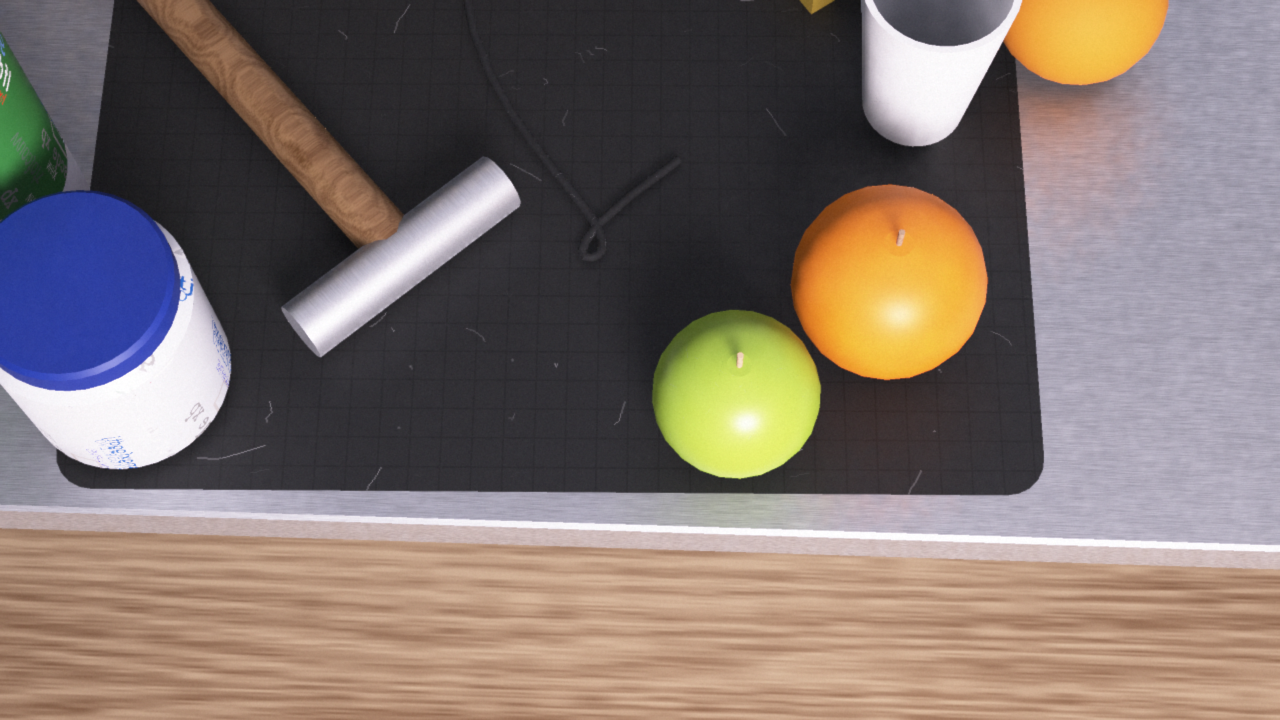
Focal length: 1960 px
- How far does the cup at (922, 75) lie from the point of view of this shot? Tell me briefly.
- From the viewpoint of this photo, the cup at (922, 75) is 0.810 m away.
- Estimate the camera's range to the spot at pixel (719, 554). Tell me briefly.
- The spot at pixel (719, 554) lies at roughly 1.477 m from the camera.
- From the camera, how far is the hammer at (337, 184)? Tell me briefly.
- The hammer at (337, 184) sits 0.846 m from the camera.
